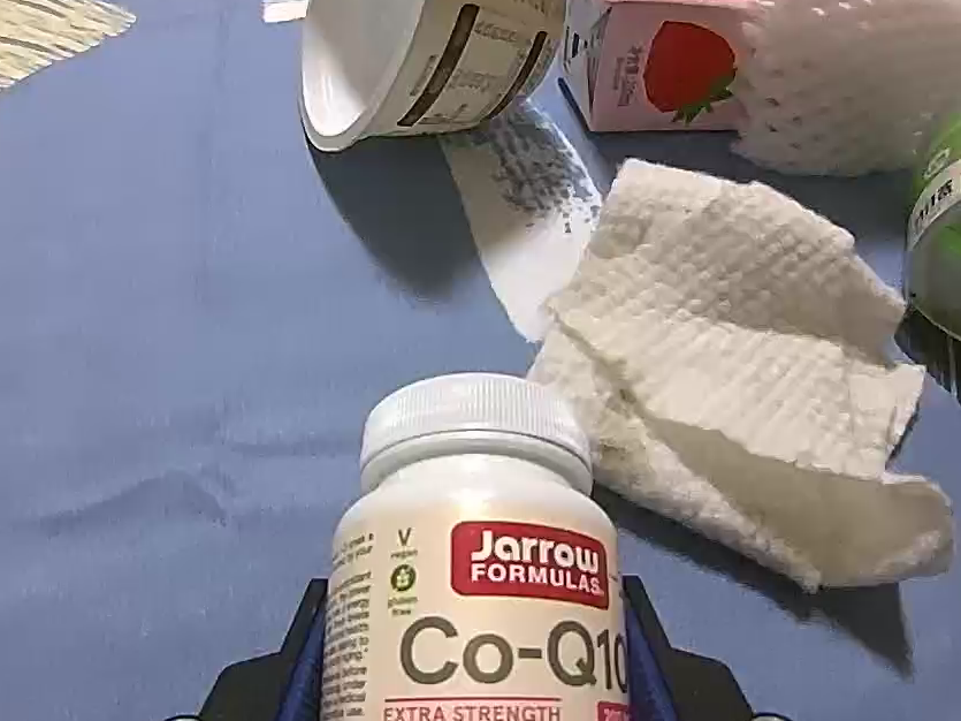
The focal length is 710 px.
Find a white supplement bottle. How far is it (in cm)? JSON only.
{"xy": [477, 684], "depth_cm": 8.3}
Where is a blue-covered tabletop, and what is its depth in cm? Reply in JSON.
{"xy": [33, 385], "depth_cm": 15.9}
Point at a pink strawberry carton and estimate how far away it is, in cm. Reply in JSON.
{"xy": [643, 39], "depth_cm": 17.7}
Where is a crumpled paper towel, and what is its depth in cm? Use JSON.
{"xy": [747, 373], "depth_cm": 14.8}
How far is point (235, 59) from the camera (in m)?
0.230
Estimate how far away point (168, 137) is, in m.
0.207
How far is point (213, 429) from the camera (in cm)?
15.5
